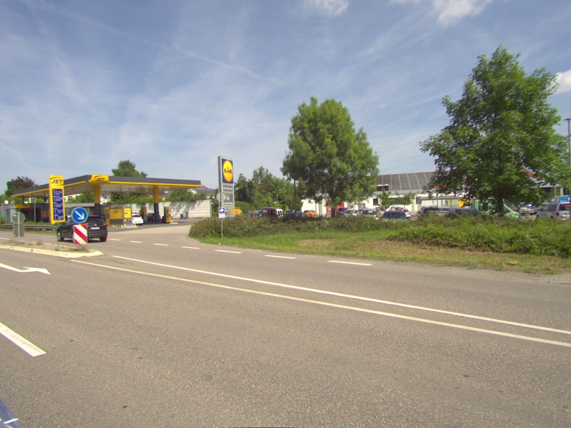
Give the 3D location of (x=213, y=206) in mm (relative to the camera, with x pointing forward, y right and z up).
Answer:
(67414, -13854, 1358)

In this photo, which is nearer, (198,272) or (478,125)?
(198,272)

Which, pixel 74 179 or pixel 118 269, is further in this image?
pixel 74 179

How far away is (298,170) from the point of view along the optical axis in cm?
2028

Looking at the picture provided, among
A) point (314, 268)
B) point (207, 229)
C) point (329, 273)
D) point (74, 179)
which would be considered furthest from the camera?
point (74, 179)

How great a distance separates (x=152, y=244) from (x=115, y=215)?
24183 millimetres

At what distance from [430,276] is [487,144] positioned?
41.4 feet

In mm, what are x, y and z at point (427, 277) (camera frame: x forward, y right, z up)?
(8298, 3201, -1406)

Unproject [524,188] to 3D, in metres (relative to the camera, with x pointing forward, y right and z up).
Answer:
(17.80, 11.40, 1.18)

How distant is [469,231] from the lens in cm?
1497

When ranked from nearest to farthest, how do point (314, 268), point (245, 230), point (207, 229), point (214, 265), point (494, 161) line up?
point (314, 268) < point (214, 265) < point (494, 161) < point (245, 230) < point (207, 229)

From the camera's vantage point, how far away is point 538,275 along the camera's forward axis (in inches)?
332

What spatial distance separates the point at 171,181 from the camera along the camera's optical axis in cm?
4773

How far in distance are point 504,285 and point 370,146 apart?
1699cm

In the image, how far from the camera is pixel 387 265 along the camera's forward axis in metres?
10.5

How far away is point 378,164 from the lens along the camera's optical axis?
20.8m

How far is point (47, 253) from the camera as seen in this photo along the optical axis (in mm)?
13912

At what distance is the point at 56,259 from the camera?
12.8m

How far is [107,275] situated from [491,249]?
13.1 meters

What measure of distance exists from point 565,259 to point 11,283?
15.7m

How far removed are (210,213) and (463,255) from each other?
5530 centimetres

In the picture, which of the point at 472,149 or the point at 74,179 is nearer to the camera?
the point at 472,149

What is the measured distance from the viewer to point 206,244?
19965 mm
